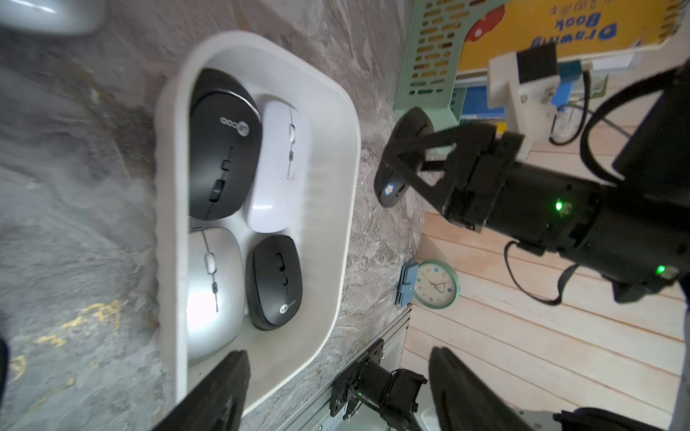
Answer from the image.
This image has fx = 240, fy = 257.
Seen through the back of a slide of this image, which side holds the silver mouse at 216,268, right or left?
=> right
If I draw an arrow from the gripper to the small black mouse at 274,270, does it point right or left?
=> left
